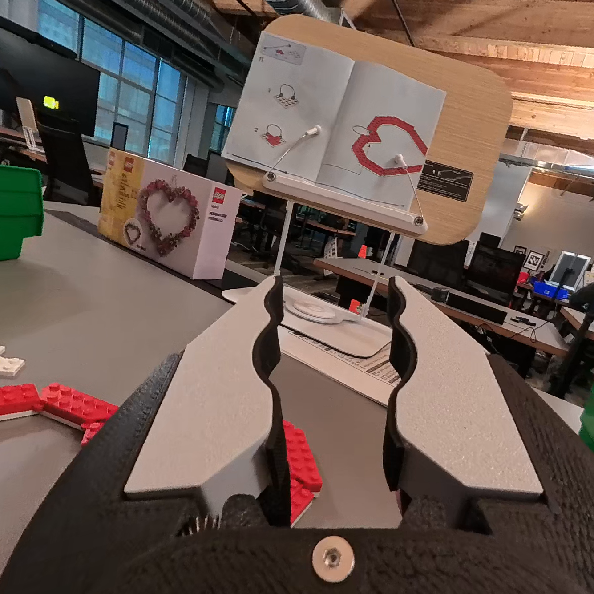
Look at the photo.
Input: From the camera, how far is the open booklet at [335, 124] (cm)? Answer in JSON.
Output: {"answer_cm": 46.7}
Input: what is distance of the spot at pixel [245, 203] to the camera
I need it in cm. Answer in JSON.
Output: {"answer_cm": 506.3}
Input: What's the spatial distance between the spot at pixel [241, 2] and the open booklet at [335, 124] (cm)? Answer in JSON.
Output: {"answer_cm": 567.8}
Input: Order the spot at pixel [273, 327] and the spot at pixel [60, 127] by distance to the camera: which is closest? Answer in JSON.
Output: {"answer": "spot at pixel [273, 327]"}
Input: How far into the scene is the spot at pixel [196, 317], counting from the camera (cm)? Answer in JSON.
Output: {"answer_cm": 41.2}
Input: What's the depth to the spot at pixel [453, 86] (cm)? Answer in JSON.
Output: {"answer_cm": 45.2}
